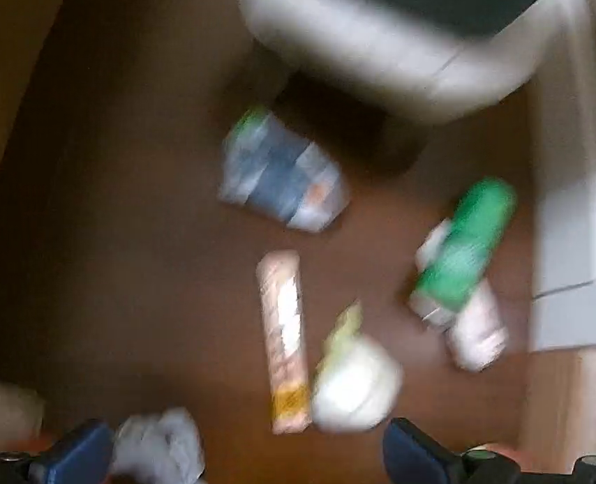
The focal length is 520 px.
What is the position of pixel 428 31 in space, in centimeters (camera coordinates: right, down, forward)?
(9.3, -14.8, 33.8)

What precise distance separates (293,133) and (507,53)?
0.724 ft

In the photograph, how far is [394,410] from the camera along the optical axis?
0.47m

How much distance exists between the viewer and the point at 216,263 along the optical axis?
45.5 centimetres

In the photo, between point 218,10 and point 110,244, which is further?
point 218,10

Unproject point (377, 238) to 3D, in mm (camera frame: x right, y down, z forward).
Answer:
(77, -4, 502)

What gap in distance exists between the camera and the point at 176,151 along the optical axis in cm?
46.7

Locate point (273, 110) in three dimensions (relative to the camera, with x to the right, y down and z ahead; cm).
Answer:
(-2.2, -12.9, 50.2)

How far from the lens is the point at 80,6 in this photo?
471mm

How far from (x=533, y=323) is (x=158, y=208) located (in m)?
0.41

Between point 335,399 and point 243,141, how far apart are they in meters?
0.24

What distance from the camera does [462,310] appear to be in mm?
467

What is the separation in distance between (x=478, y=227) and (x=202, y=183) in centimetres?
26.0

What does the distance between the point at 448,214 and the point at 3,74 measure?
1.406ft

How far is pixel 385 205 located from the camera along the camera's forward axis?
0.51 m

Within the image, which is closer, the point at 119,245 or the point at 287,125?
the point at 119,245

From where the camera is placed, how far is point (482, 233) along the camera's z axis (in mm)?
477

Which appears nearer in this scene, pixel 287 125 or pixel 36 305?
pixel 36 305

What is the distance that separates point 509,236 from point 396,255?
14.6cm

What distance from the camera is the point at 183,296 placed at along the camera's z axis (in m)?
0.44

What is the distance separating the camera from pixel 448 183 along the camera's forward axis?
53.6 centimetres
